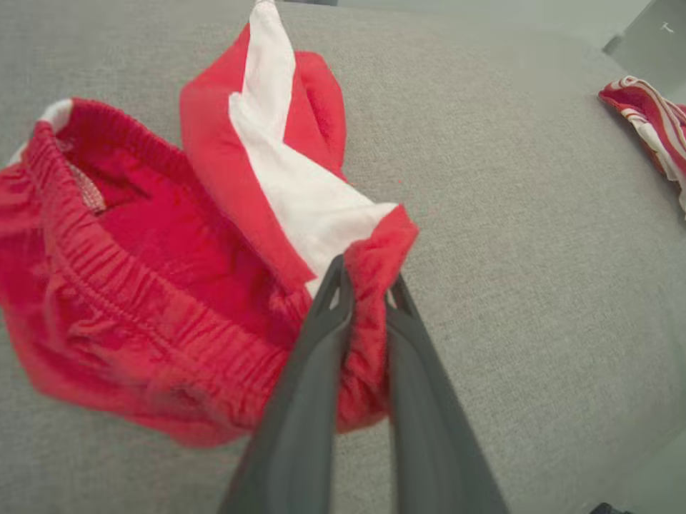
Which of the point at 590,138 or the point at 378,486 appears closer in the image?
the point at 378,486

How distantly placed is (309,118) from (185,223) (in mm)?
92

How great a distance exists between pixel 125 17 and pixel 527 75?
0.400 meters

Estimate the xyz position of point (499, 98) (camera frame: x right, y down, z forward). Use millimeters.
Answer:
(157, -159, 335)

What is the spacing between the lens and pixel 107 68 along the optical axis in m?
0.230

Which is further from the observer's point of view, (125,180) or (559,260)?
(559,260)

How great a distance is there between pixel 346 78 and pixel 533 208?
0.187m

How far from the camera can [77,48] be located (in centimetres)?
23.3

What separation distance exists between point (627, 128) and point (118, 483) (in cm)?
54.9

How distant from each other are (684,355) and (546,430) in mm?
171

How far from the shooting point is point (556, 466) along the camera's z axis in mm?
203

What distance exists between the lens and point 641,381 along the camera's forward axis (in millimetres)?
244

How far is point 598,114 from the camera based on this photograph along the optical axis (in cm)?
38.2

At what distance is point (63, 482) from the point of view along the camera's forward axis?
0.449 feet

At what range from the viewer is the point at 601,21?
92.1cm

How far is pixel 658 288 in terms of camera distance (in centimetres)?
28.1

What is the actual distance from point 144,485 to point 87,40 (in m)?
0.287

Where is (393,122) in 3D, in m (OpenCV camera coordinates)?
(0.040, -0.107, 0.272)

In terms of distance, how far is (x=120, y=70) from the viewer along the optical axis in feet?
0.760

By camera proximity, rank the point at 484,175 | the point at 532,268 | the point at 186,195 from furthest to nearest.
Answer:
the point at 484,175 > the point at 532,268 > the point at 186,195

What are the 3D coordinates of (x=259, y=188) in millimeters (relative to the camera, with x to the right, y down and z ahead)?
(-35, -29, 148)

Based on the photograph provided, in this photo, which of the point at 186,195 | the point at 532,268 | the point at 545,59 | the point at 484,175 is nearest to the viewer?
the point at 186,195

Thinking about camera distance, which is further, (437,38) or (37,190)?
(437,38)
